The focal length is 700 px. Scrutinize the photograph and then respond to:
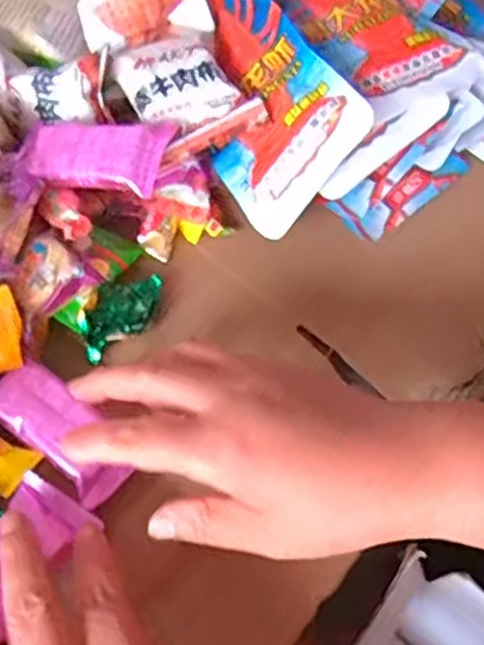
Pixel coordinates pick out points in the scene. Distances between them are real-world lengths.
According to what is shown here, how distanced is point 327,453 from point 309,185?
0.171 meters

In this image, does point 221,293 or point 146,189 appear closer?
point 146,189

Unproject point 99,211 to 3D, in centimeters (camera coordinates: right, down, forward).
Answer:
(-8.6, -6.8, 42.7)

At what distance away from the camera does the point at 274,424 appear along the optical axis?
0.297m

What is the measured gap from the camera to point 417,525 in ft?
0.974

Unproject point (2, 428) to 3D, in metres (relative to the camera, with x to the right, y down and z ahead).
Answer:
(-0.123, 0.055, 0.363)

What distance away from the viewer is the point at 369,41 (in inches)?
16.81

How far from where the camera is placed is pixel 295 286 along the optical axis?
1.407 feet

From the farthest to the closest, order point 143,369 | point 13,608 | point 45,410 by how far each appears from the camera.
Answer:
point 45,410 → point 143,369 → point 13,608

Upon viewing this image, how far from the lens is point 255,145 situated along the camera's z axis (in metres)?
0.417

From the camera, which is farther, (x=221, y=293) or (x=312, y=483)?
(x=221, y=293)

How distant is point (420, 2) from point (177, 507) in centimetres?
36.2

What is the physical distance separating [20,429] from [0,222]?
10.7cm

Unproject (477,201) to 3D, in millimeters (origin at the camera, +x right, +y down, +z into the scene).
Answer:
(161, -83, 478)

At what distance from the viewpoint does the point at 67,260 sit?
0.376 m

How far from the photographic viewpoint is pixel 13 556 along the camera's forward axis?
0.989 feet

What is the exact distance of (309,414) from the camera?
0.304 metres

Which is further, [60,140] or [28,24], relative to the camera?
[28,24]

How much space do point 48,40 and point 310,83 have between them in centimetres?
17.8

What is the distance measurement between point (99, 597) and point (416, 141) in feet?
1.009

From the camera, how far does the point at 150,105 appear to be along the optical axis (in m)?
0.396

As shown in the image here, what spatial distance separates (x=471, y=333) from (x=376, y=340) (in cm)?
6.7

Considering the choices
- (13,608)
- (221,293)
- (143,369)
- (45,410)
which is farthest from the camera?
(221,293)
